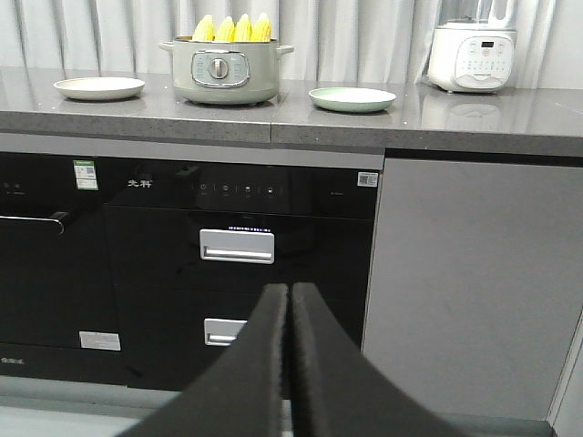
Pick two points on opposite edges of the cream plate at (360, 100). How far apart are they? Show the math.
Actual size ≈ 17.5 cm
Edge pixels: (312, 100), (393, 100)
Apparent size = 393 − 312 = 81 px
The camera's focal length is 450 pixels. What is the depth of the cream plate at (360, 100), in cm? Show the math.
Distance from the camera = focal length × actual size ÷ apparent size = 450 × 17.5 ÷ 81 = 97.2 cm
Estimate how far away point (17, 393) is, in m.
1.250
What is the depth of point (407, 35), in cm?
138.2
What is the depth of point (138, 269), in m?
1.050
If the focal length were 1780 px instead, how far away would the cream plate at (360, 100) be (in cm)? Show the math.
Distance from the camera = focal length × actual size ÷ apparent size = 1780 × 17.5 ÷ 81 = 384.6 cm
